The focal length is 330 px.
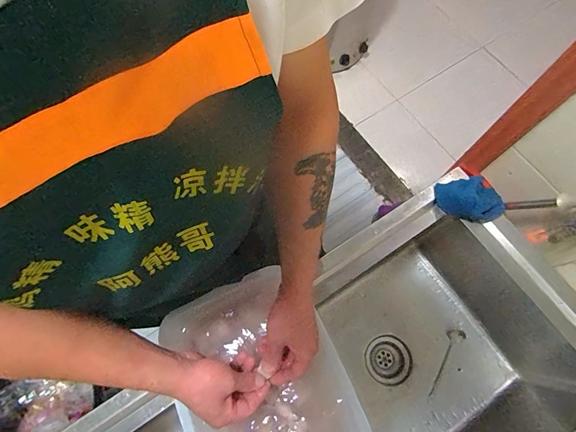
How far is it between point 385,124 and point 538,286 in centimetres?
113.6

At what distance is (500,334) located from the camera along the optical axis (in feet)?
2.565

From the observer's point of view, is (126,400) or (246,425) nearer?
(246,425)

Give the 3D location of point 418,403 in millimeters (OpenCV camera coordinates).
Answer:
(309, 443, 788)

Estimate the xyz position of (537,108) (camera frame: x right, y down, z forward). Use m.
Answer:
(0.634, -0.272, 0.846)

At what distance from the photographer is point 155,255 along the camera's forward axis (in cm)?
32.1

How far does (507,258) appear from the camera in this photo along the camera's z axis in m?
0.662

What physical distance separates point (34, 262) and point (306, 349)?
0.346 metres

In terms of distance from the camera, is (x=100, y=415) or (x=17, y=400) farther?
(x=17, y=400)

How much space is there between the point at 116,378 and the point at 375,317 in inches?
25.03

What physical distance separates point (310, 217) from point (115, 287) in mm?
227

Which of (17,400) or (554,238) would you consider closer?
(554,238)

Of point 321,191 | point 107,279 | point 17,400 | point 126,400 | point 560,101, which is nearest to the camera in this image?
point 107,279

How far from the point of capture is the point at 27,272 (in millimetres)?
260

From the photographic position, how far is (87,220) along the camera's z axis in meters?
0.262

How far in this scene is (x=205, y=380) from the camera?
1.395 ft

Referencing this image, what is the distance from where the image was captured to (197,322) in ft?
1.758

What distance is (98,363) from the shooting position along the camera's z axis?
1.186 ft

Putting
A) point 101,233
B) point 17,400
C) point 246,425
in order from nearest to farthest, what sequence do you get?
point 101,233 < point 246,425 < point 17,400

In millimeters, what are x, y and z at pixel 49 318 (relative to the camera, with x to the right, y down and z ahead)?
(-246, 106, 344)

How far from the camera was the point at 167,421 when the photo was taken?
75.8 centimetres

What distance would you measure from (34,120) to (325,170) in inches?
11.10

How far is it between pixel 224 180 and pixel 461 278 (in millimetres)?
725
